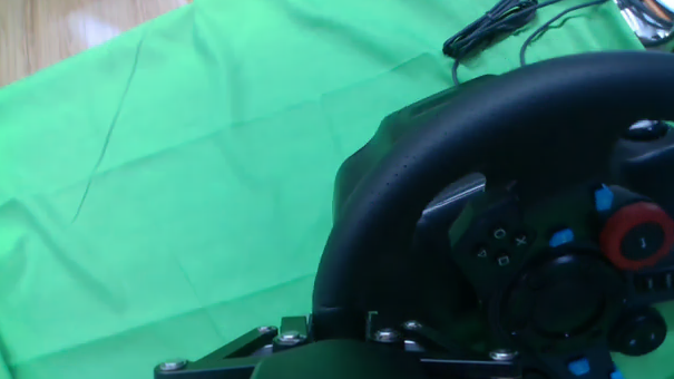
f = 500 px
Along the camera's viewing axis, the spot at (270, 284) is 49.7 cm out.
From the spot at (299, 99) to the spot at (644, 47) it is 34.8 cm.
The depth of the spot at (54, 204) is 58.6 cm.
The 3D distance between the spot at (407, 19) and the spot at (369, 252) comes to 39.0 cm.
